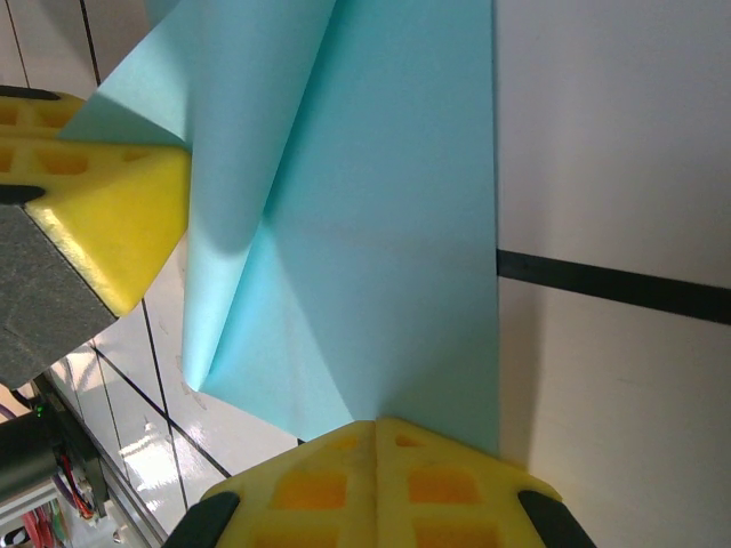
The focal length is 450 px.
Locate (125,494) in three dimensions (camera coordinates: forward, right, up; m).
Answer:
(0.315, -0.170, -0.153)

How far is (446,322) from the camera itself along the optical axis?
0.07 m

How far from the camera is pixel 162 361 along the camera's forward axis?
0.18 metres

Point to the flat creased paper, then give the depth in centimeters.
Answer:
[377,228], 8.0 centimeters

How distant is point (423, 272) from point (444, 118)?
0.081ft

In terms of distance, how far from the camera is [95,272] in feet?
0.31

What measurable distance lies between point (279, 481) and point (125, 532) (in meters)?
0.36

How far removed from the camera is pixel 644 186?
1.98 inches

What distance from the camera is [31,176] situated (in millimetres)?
88

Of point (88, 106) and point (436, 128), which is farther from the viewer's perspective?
point (88, 106)

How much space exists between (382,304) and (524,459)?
3.5 cm

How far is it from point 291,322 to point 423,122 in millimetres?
57

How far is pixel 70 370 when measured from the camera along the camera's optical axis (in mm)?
343

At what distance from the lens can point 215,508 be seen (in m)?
0.06

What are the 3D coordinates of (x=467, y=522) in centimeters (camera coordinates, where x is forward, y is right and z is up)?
(5.8, 1.3, -3.2)

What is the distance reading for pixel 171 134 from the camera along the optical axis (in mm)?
100

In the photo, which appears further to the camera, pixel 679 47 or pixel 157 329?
pixel 157 329

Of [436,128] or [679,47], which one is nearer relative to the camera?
[679,47]
